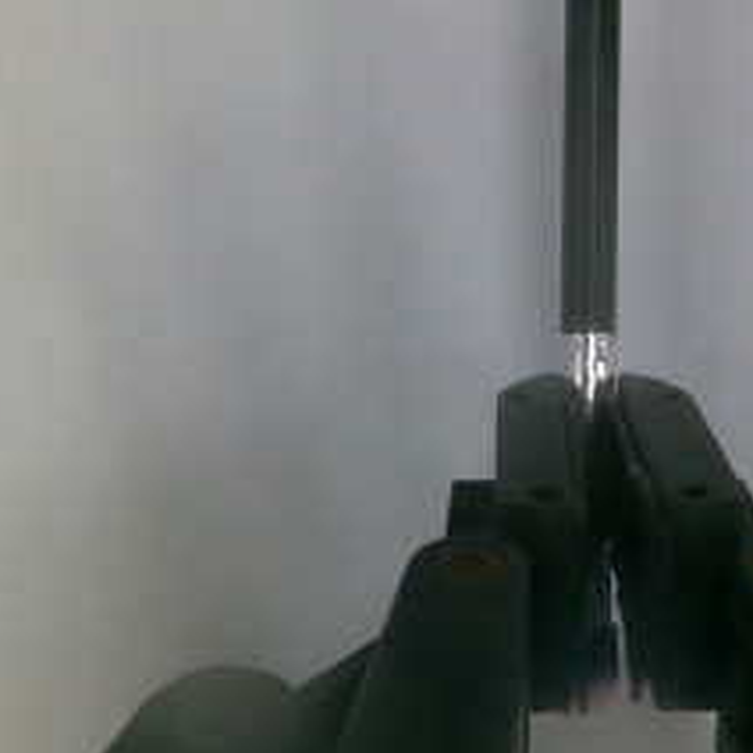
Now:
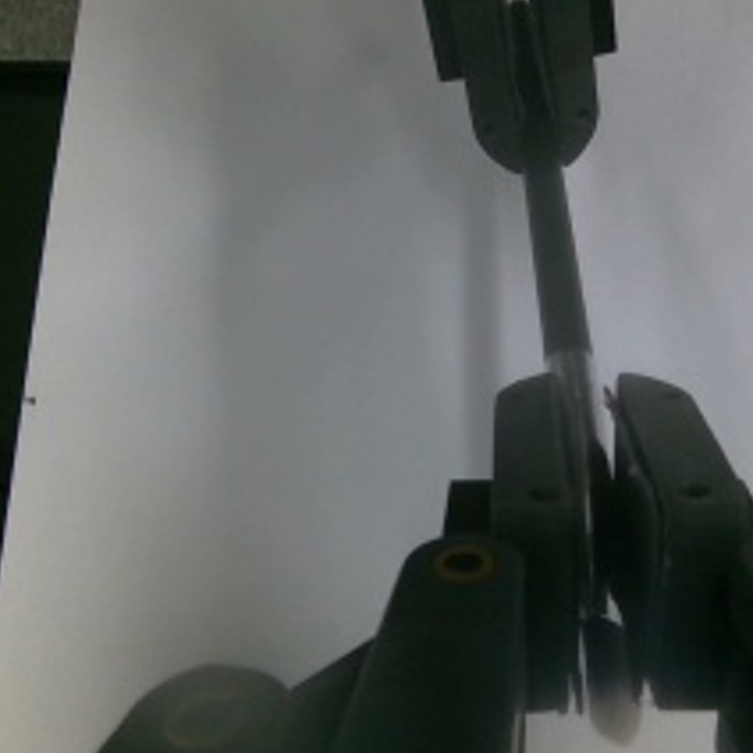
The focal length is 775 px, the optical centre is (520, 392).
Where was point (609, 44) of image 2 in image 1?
moved
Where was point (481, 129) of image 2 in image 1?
moved
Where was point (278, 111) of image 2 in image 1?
out of view
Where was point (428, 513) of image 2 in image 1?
[17, 207]
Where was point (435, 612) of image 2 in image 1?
on the gripper
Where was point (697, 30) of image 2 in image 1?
out of view
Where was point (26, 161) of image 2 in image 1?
out of view
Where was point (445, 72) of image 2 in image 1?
moved
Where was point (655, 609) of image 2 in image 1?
on the gripper
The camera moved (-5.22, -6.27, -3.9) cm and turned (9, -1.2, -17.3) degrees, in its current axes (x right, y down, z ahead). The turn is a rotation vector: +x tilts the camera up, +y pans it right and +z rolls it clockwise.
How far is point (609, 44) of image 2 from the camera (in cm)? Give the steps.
In image 1: it moved, so can't triangulate
Depth ≈ 14.5 cm
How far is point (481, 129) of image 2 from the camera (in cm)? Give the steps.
In image 1: it moved, so can't triangulate
Depth ≈ 14.4 cm
